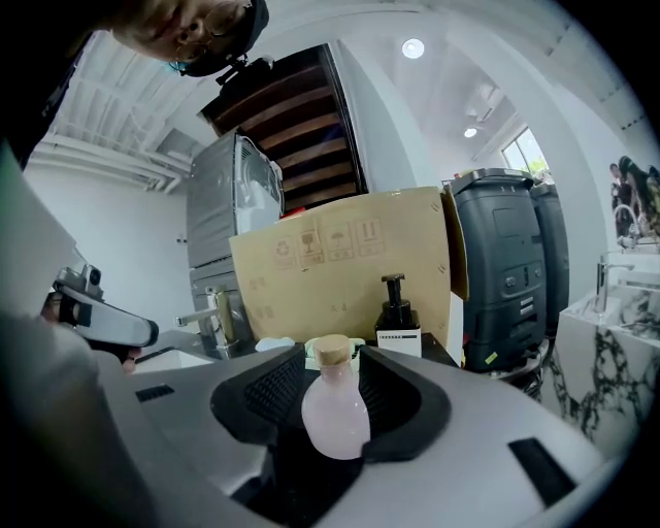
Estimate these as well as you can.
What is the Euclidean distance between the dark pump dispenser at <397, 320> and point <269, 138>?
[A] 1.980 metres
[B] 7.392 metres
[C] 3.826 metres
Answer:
A
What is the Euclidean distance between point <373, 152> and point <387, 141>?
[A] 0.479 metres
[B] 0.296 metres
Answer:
A
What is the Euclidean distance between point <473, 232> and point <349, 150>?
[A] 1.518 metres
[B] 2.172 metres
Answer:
A
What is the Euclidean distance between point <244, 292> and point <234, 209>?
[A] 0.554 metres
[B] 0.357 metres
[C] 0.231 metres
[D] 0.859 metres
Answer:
A
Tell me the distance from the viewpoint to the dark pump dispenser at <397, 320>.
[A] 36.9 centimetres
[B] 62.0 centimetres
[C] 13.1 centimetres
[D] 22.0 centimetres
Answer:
D
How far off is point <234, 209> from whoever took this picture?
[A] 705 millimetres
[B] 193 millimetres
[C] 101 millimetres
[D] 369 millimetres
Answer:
A
